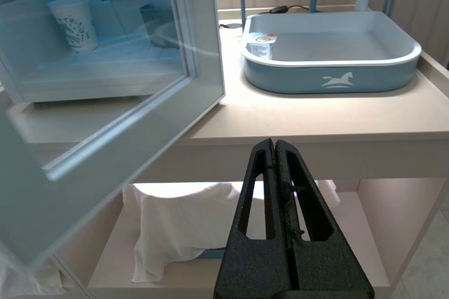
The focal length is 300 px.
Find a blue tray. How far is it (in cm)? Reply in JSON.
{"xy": [368, 77], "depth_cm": 52.8}
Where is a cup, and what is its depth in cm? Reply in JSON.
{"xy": [75, 25], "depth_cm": 58.3}
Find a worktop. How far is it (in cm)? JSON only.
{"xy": [344, 115], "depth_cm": 49.2}
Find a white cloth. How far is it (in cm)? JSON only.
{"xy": [175, 229], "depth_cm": 76.5}
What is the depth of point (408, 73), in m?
0.542
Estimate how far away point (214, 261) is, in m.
0.834
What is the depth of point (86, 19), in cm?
59.2
